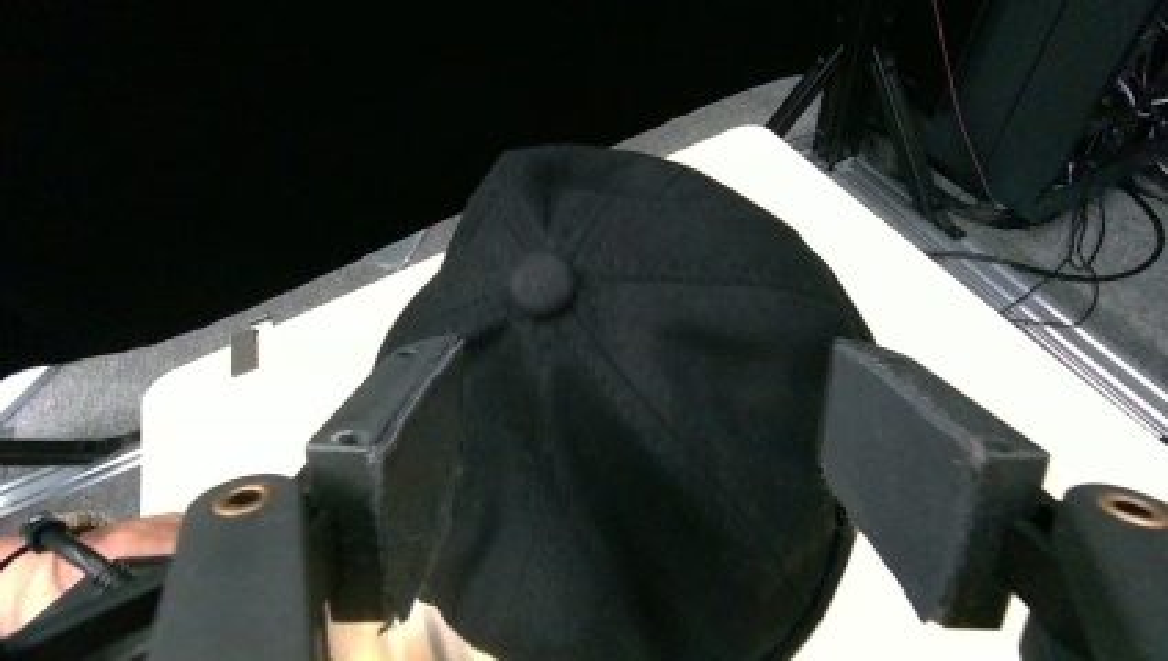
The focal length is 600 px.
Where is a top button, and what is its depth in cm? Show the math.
Position in the image: (544, 285)
Opposite edges: (511, 285), (574, 285)
Apparent size = 574 - 511 = 63 px
Actual size ≈ 1.5 cm
Depth = focal length · actual size / apparent size = 600 · 1.5 / 63 = 14.3 cm
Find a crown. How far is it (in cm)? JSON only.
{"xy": [634, 414], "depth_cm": 14.1}
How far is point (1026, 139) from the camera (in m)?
1.173
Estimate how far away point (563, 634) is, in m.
0.157
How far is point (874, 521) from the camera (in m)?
0.088
